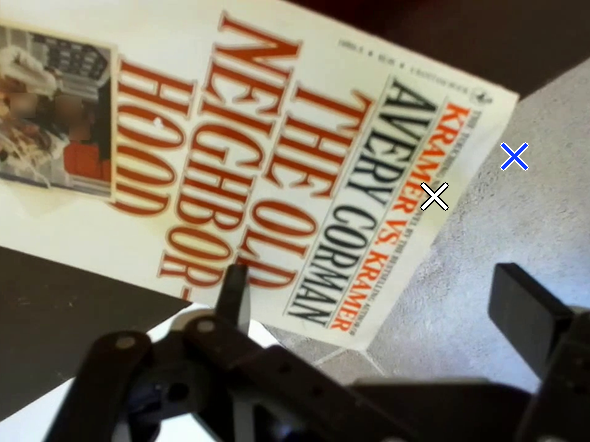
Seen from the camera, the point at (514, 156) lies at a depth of 95.5 centimetres.
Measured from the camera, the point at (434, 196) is 16.5 centimetres away.
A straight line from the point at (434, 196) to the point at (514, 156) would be 89.9 centimetres long.
